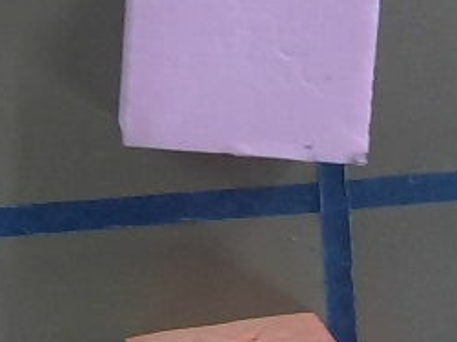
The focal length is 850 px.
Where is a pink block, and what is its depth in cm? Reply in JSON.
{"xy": [248, 55], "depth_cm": 21.5}
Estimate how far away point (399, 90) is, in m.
0.279
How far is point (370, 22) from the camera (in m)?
0.217
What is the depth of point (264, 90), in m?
0.216
